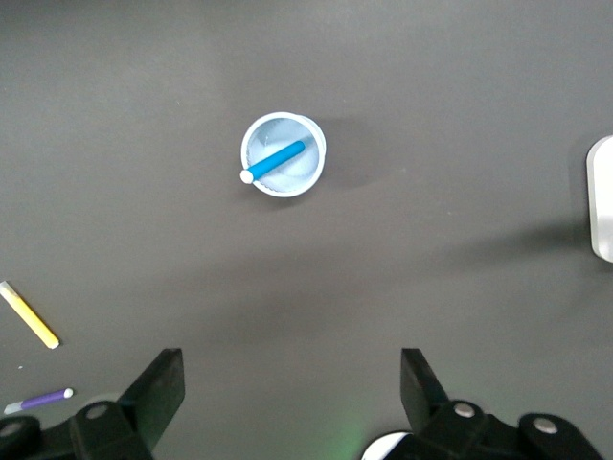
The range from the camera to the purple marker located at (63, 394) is 63 cm.
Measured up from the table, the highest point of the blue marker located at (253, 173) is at 12 cm.
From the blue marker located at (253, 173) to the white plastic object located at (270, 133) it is 9 cm.
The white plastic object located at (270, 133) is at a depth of 46 cm.
